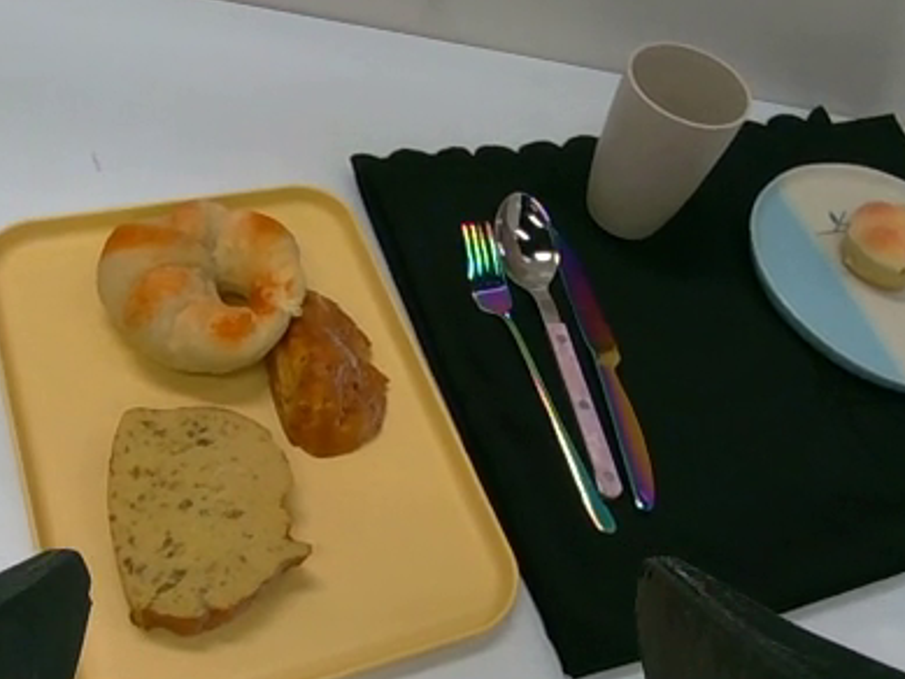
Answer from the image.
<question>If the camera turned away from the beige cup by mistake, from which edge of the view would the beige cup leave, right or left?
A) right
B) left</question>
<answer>A</answer>
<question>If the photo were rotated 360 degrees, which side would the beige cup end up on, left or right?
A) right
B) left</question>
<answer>A</answer>
